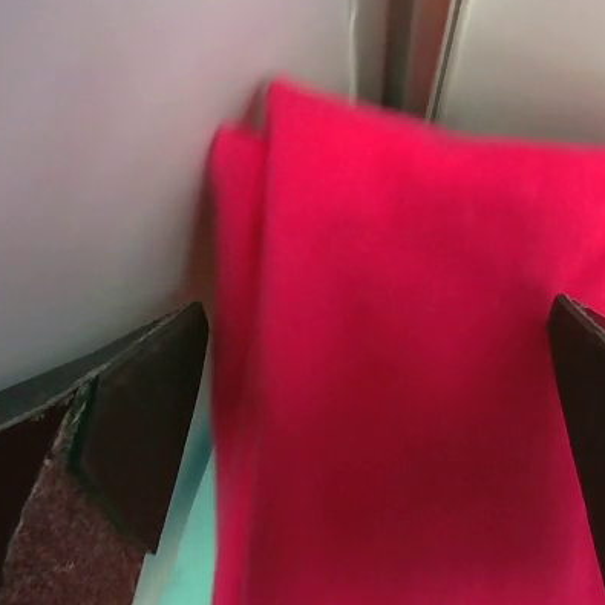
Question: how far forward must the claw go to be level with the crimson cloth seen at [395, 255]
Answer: 0.013m

